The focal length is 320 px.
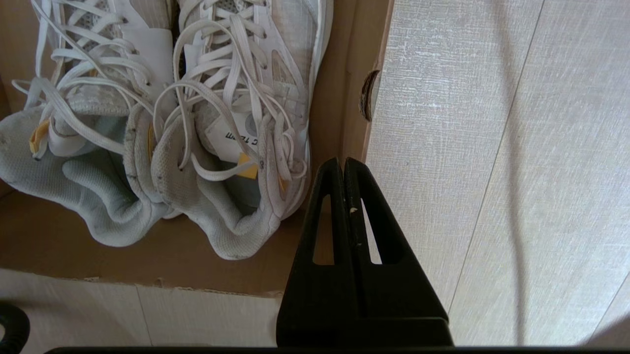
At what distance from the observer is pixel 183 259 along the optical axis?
261 millimetres

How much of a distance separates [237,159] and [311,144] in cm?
9.2

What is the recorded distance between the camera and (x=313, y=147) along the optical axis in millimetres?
310

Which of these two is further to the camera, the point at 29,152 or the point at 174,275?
the point at 174,275

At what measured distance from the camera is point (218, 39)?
0.689ft

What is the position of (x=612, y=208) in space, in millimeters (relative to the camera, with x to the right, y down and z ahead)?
(321, 33, 339)

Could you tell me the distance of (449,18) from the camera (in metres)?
0.265

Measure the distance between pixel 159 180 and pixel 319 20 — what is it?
0.157 metres

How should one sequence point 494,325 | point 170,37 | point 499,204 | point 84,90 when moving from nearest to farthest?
point 84,90 → point 170,37 → point 499,204 → point 494,325

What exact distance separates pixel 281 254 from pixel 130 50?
187 millimetres

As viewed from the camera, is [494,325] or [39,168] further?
[494,325]

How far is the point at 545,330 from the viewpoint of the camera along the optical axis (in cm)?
41.7

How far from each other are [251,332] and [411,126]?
1.113 ft

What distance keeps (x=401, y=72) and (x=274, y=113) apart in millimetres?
144

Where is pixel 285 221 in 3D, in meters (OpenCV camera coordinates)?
(-0.029, 0.043, 0.313)

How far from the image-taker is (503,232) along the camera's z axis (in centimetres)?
35.5

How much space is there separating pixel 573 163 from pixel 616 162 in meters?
0.042

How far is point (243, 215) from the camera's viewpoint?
0.246 metres

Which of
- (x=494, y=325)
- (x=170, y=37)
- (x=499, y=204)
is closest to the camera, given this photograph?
(x=170, y=37)

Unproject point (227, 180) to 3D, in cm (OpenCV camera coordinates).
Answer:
(-6.8, 0.2, 24.7)

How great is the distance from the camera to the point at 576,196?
0.334 meters

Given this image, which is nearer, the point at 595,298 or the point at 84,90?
the point at 84,90

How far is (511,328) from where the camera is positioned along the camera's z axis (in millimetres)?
417
